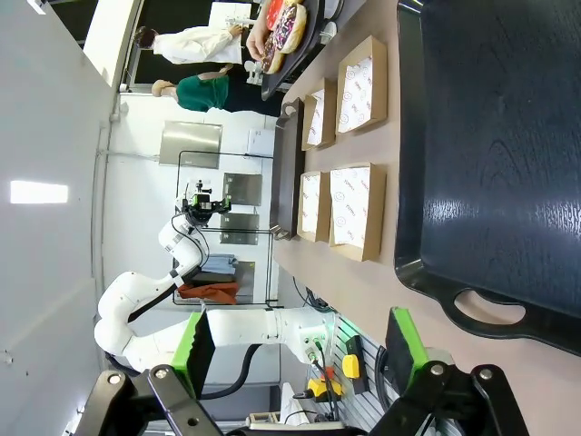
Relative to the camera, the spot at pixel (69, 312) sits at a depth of 2.7m.
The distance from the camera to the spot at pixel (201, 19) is 3.8m.
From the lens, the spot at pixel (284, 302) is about 4.0m away.
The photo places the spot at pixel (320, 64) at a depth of 0.7m.
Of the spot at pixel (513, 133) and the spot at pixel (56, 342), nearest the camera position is the spot at pixel (513, 133).
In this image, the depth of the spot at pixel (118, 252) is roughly 3.8m.
